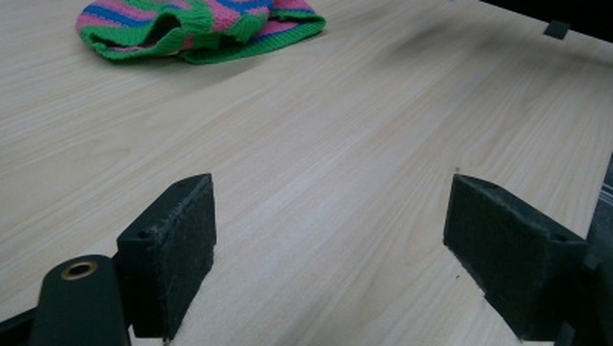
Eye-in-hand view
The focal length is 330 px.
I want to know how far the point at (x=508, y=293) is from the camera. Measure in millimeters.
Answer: ~73 millimeters
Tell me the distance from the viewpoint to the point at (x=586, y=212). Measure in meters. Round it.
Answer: ~0.20 meters
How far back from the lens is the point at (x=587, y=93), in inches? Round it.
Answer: ~12 inches
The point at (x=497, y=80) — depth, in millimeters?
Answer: ~297 millimeters
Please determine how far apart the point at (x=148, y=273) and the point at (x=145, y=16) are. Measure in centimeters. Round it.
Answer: ~30 centimeters
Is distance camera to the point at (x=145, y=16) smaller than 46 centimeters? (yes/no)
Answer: yes
